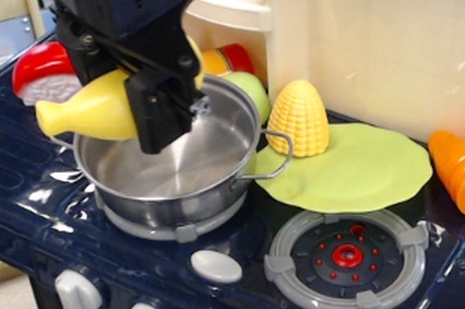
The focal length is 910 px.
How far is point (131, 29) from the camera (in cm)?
39.5
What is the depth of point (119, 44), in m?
0.40
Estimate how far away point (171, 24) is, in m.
0.40
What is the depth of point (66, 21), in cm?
42.5
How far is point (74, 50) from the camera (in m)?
0.42
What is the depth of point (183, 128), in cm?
44.9
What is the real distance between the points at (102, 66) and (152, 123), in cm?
5.1
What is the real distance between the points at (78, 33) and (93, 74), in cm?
2.3
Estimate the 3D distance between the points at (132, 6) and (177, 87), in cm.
3.9
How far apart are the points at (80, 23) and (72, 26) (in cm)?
0.4
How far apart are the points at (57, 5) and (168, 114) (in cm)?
7.5
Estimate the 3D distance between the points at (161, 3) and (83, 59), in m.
0.05
